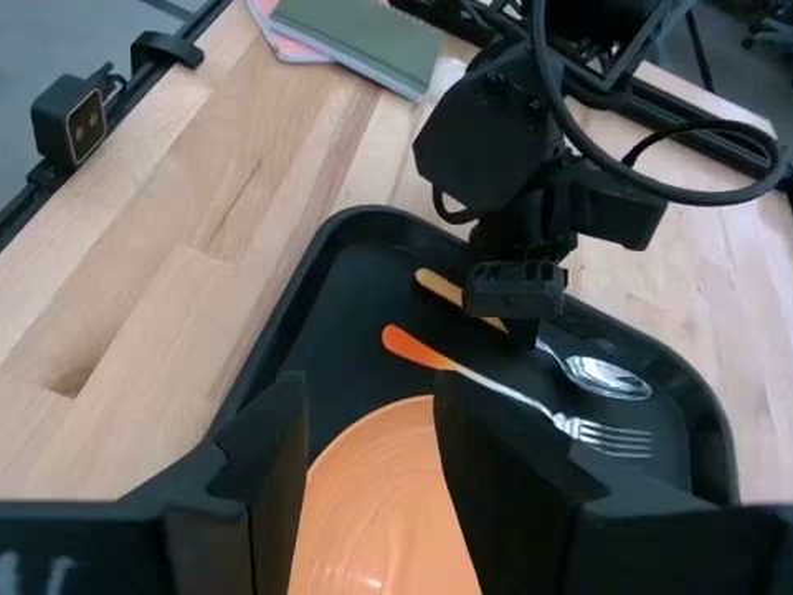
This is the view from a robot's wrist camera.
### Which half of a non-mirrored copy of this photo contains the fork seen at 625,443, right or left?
Right.

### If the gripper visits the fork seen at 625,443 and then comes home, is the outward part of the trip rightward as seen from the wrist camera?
Yes.

